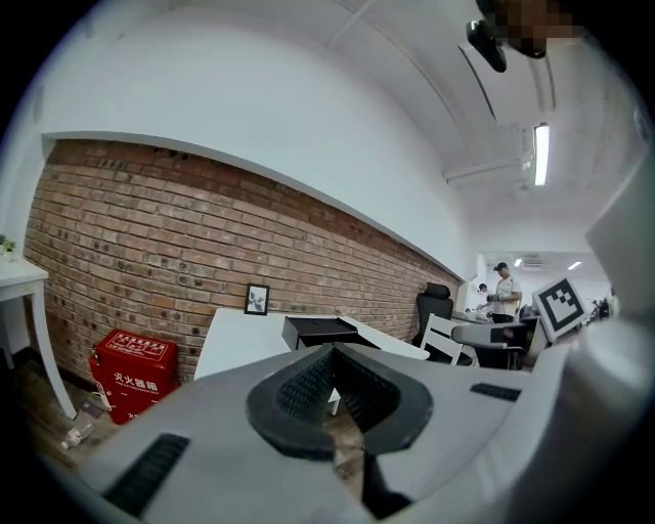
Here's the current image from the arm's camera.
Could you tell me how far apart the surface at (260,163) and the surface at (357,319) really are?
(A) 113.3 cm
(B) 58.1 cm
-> (A)
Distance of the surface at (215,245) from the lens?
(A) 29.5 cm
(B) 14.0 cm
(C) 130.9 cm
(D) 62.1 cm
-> (D)
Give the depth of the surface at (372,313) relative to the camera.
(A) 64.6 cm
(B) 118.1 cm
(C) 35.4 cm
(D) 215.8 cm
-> (B)
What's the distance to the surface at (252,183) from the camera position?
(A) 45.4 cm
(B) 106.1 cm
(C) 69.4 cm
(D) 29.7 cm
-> (C)
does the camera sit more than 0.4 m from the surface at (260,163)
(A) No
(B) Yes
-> (B)
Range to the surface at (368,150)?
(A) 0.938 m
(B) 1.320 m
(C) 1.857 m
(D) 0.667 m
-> (A)
